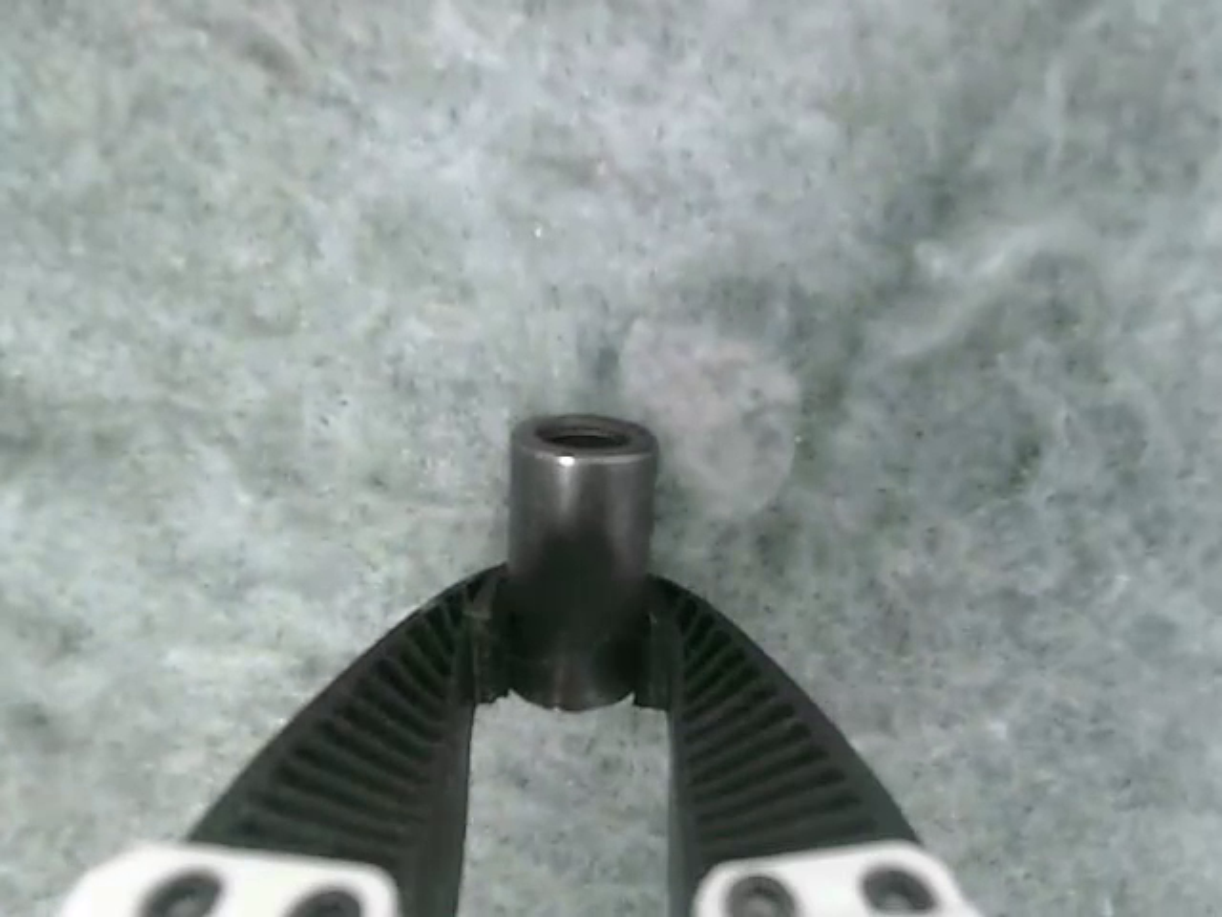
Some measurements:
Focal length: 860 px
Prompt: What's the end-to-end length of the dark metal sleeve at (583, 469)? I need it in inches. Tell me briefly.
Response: It's 1.6 inches long.

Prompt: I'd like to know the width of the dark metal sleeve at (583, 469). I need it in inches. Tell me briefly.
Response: I'd put it at 0.7 inches.

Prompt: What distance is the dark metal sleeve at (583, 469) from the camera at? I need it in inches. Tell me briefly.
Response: Roughly 4.3 inches from the viewpoint.

